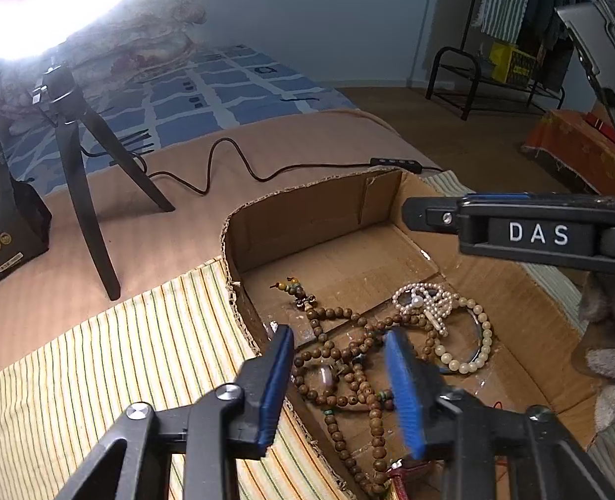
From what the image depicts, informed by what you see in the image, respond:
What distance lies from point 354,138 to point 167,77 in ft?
2.34

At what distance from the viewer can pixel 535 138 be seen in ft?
3.73

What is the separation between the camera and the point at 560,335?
154 mm

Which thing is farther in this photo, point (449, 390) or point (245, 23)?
point (245, 23)

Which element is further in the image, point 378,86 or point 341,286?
point 378,86

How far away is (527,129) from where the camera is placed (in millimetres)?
1572

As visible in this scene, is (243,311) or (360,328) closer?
(243,311)

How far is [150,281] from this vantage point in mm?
250

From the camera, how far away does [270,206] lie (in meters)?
0.22

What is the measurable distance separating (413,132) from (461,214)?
1.34m

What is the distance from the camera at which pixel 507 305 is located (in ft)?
0.64

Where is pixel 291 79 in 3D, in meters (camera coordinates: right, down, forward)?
(-0.050, -0.446, 0.714)

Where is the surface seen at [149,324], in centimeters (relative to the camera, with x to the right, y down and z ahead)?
(-12.7, 5.8, 21.6)

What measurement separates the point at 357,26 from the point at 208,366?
1834mm

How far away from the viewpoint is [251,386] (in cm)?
8.5

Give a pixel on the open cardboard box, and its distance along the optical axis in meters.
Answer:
(307, 237), 0.258 meters

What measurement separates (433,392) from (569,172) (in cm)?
163.0

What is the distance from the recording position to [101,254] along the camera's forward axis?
22.6cm
